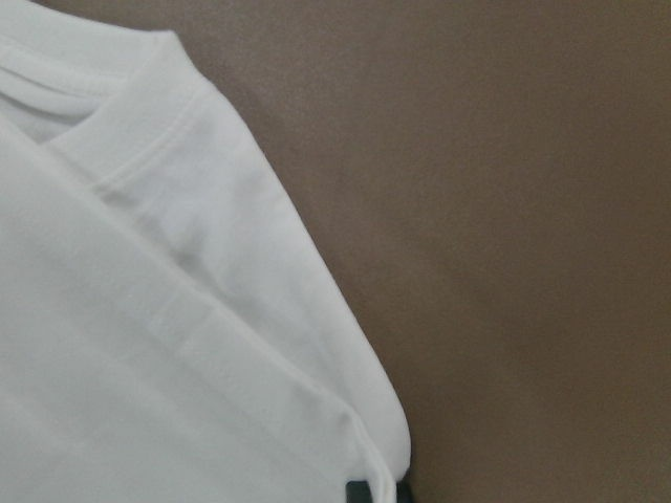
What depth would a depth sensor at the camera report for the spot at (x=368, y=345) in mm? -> Looks like 157 millimeters.
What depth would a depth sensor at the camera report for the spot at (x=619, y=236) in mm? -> Looks like 162 millimeters.
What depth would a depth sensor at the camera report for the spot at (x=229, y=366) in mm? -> Looks like 160 millimeters.
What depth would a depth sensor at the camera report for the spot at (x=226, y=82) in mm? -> Looks like 168 millimeters.
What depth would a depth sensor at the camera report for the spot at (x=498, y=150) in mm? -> Looks like 166 millimeters.
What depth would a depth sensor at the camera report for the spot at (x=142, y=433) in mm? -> Looks like 164 millimeters.
